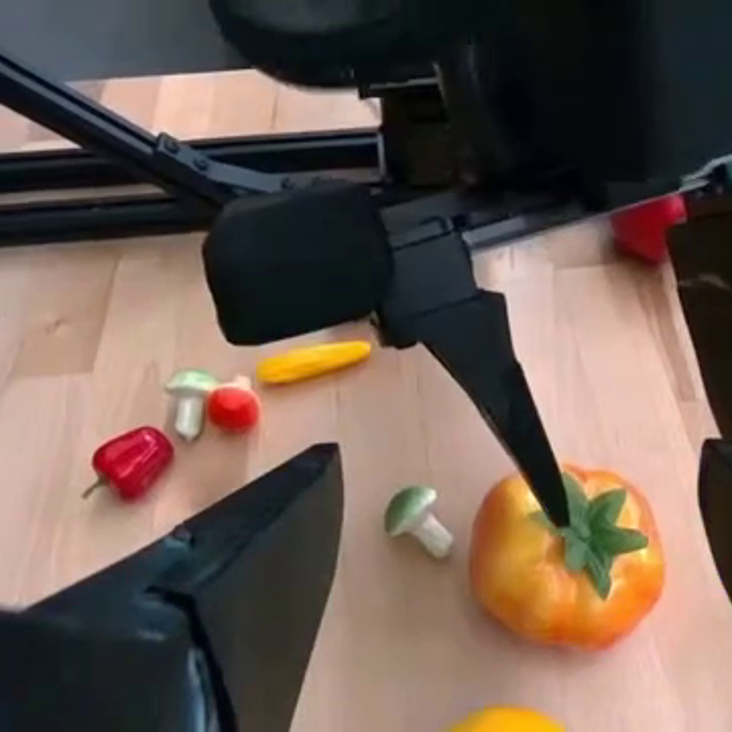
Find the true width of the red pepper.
about 35 millimetres
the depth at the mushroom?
about 310 millimetres
